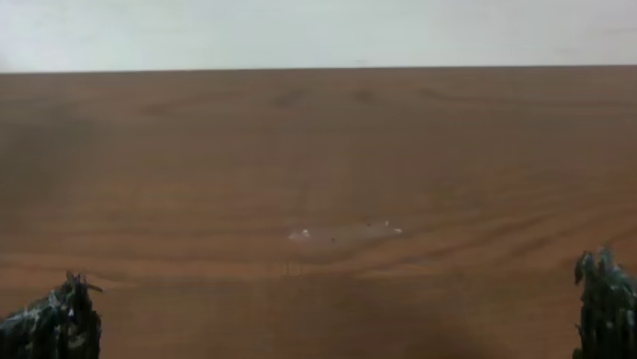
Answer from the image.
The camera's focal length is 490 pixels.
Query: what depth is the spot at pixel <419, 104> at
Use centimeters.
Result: The camera is 53.6 cm from the spot at pixel <419, 104>.
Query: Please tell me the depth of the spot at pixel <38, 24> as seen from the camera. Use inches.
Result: It's roughly 22.0 in from the lens.
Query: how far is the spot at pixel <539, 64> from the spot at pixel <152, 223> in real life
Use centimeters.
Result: Just about 52.5 cm.
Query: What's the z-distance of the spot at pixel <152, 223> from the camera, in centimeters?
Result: It's 37.2 cm away.
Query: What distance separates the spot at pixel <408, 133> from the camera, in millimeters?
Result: Approximately 483 mm.
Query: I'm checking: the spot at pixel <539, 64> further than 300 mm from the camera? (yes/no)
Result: yes
